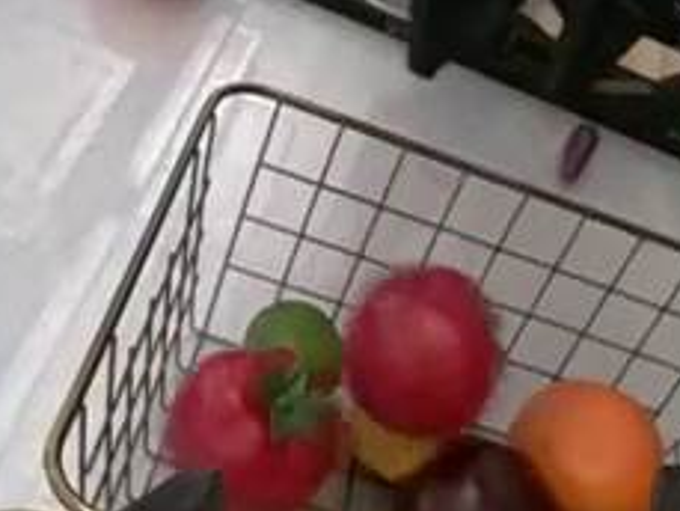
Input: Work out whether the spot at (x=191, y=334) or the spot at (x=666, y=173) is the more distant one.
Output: spot at (x=666, y=173)
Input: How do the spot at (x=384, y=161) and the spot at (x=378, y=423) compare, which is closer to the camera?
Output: spot at (x=378, y=423)
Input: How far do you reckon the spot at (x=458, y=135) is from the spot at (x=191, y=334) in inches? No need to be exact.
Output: 11
